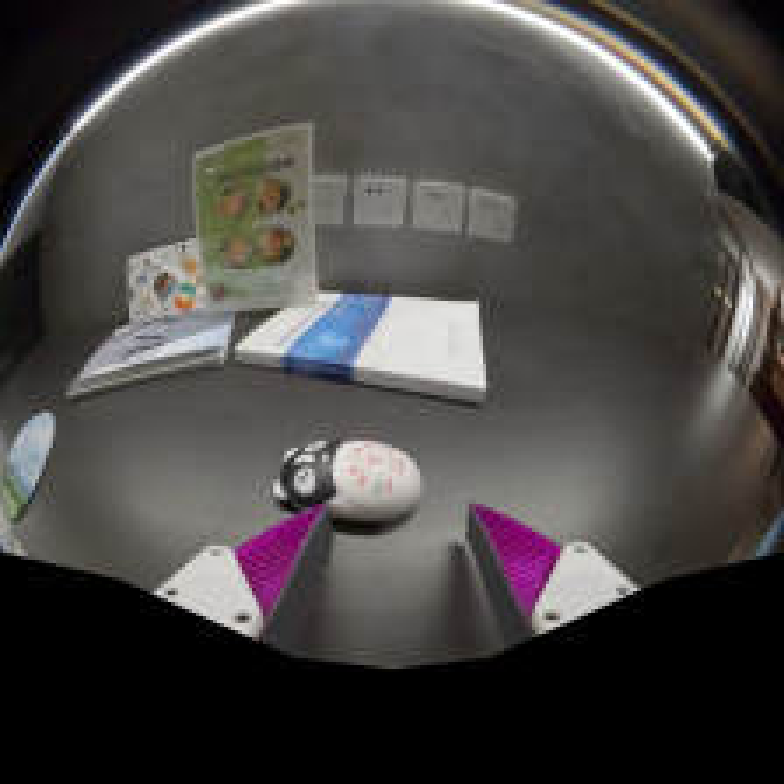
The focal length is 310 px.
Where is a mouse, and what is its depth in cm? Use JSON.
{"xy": [358, 481], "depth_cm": 17.2}
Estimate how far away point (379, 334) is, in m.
0.386
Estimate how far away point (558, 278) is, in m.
0.534
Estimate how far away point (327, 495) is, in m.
0.171
